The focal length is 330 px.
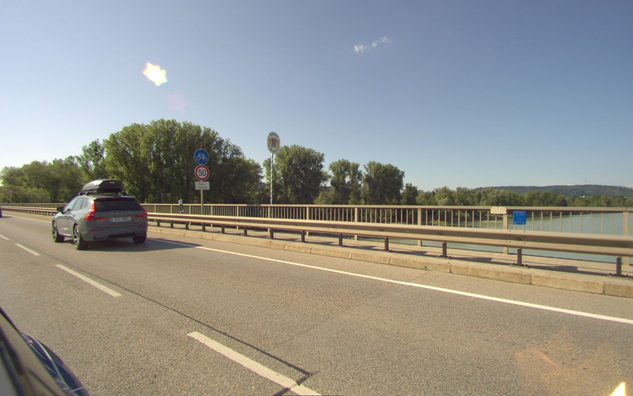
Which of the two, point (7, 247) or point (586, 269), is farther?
point (7, 247)

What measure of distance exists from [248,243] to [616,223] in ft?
27.9

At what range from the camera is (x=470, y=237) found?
6.14 m

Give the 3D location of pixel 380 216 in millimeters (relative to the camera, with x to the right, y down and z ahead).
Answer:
(1898, 516, 8999)

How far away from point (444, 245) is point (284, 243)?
4.30m

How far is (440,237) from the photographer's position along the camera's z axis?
6.47 m

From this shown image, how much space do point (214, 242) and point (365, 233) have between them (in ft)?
17.9

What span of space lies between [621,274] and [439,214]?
343cm

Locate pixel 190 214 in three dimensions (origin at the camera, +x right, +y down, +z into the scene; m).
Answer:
(-5.82, 0.84, 15.76)

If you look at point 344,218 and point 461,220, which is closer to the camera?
point 461,220

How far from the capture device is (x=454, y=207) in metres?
7.66

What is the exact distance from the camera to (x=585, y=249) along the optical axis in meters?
5.00

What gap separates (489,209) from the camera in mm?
7197

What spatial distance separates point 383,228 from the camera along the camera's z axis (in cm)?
727

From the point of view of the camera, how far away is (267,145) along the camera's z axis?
11.9 meters

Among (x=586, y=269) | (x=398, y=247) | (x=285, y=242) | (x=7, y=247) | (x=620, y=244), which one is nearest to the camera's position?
(x=620, y=244)

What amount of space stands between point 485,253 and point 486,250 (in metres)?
0.25

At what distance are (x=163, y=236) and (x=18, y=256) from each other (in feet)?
14.6

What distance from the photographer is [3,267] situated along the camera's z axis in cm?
733

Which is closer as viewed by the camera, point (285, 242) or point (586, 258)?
point (586, 258)

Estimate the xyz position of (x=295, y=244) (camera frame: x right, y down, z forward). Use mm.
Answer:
(-436, 1240, 8926)

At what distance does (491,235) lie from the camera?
5887mm

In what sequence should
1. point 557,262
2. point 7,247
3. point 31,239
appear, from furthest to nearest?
point 31,239
point 7,247
point 557,262
